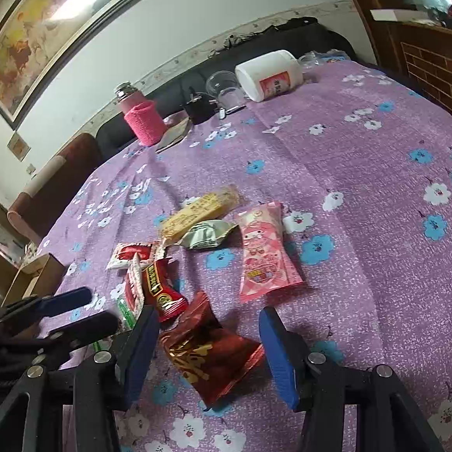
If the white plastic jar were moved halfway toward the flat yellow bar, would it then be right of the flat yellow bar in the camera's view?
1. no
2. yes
2. yes
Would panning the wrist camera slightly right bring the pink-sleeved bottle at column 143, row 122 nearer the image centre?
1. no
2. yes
1. no
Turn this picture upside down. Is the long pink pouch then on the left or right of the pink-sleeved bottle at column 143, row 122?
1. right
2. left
2. left
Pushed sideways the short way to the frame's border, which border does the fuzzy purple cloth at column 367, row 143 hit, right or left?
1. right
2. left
1. right
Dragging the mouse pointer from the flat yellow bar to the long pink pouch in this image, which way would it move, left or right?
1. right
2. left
1. right
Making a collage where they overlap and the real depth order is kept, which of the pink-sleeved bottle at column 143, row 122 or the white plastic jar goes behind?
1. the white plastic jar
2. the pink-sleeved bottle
2. the pink-sleeved bottle
